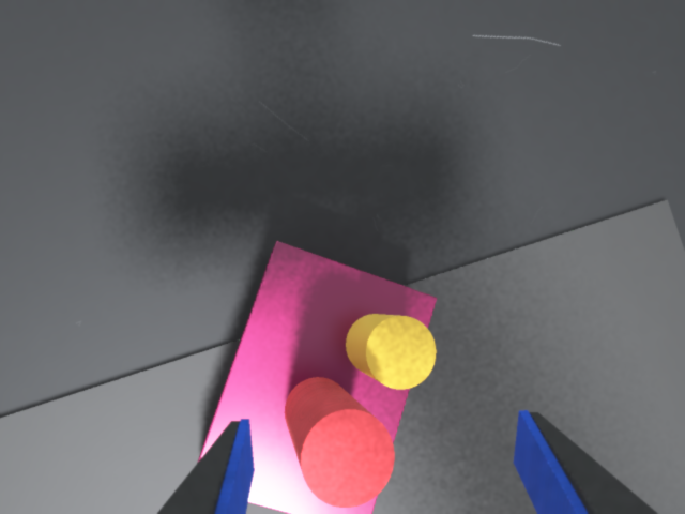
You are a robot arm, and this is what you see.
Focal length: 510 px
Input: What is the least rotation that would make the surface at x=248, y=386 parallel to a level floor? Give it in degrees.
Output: 0
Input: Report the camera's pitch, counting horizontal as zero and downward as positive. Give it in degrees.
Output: 78
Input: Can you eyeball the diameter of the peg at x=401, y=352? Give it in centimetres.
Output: 2.6
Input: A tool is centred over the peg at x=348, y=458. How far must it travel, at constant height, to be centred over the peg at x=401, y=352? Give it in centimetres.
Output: 3.6
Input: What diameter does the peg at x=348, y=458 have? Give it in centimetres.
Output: 2.7
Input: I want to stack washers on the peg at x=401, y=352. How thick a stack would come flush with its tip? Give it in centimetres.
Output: 3.7
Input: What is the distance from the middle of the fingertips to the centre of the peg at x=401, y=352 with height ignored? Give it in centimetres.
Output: 2.6
